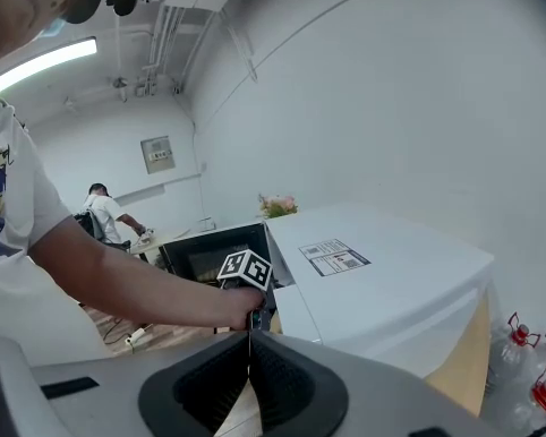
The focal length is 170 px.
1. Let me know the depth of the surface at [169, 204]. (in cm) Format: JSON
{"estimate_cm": 271.5}
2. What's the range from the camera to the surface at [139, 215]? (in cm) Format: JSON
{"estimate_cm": 242.1}
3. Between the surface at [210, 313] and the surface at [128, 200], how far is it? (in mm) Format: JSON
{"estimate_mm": 3097}
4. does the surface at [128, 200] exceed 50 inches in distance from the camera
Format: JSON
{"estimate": true}
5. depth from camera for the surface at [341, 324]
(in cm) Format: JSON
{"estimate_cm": 12.1}
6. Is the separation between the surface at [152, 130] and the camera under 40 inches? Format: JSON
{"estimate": false}
